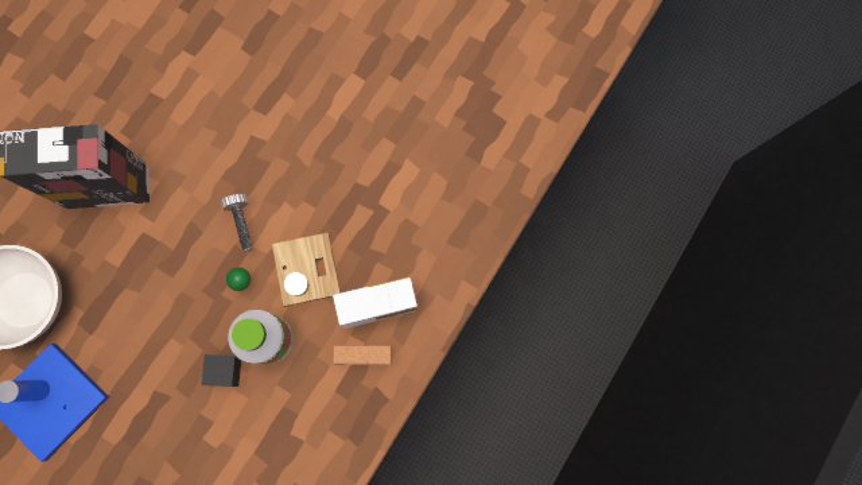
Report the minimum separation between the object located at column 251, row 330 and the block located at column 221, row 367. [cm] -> 0.8 centimeters
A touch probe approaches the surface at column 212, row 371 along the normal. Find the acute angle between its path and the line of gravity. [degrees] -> 0 degrees
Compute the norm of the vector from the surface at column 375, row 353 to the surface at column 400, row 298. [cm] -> 7.3 centimeters
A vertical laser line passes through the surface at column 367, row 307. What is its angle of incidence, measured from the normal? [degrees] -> 0 degrees
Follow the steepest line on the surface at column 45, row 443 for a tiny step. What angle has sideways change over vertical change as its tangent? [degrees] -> 89 degrees
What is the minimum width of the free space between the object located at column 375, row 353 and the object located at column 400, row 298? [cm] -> 1.9 centimeters
